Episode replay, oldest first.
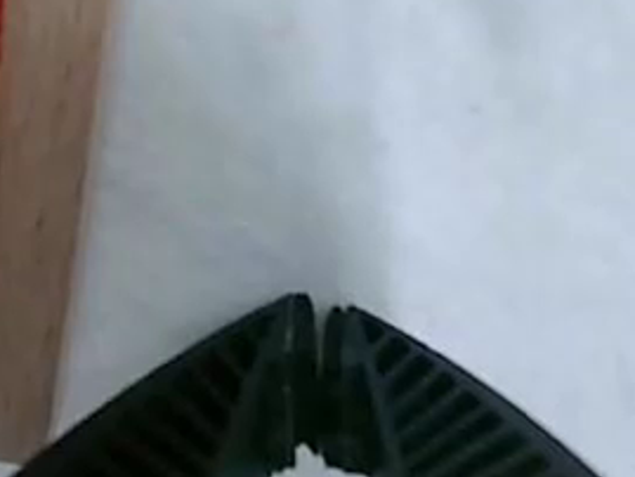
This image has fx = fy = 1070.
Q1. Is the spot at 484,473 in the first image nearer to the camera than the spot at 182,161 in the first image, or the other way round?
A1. spot at 484,473 in the first image

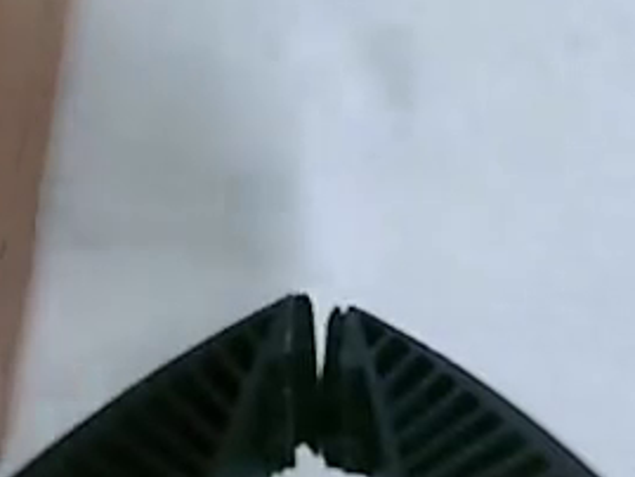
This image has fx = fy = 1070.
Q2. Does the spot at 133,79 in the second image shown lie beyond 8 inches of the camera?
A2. no

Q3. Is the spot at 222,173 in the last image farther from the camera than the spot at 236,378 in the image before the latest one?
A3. yes

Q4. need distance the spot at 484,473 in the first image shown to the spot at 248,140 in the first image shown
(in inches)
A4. 1.9

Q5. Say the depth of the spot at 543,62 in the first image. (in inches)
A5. 4.7

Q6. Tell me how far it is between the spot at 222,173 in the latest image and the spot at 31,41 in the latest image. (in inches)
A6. 1.1

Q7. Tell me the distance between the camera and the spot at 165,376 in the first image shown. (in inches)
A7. 4.3

